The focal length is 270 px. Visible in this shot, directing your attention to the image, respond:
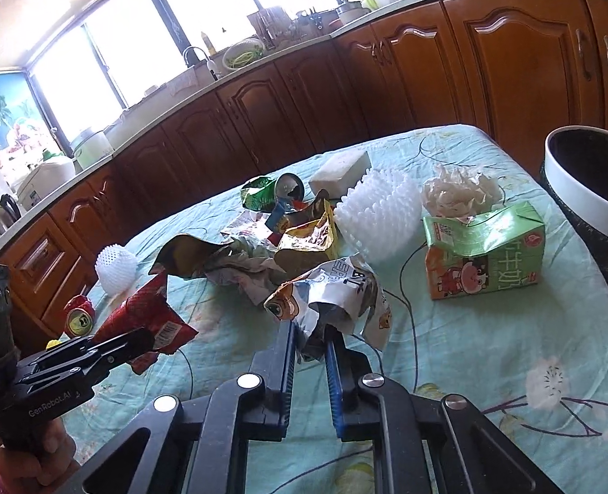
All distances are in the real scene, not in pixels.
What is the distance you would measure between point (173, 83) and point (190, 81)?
5.38 inches

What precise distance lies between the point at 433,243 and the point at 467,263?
0.03 metres

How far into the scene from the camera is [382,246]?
0.20 meters

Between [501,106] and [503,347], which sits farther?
[501,106]

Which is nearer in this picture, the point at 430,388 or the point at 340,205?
the point at 430,388

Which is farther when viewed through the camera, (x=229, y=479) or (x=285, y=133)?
(x=285, y=133)

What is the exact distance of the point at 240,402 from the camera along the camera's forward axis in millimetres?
67

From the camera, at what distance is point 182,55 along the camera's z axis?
1566 mm

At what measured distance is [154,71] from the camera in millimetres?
1573

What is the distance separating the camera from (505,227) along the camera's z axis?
135 millimetres

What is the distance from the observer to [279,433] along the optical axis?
6.3 centimetres

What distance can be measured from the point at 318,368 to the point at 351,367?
0.09 metres

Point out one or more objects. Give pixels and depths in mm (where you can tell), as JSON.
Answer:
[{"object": "red can", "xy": [78, 314], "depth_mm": 344}, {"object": "white foam net", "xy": [377, 210]}, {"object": "crumpled cartoon-print wrapper", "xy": [336, 294], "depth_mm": 112}, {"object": "white-rimmed trash bin", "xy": [590, 201]}, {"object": "white block", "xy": [341, 169], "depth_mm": 314}, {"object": "green milk carton", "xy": [483, 259], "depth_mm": 142}]

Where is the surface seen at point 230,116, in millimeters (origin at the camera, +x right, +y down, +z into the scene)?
(-399, -710, 1329)

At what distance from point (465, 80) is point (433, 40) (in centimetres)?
17.1

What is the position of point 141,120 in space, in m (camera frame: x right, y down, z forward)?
(-1.194, -0.945, 1.606)

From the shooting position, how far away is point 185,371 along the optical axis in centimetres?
20.7

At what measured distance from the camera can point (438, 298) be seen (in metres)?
0.17
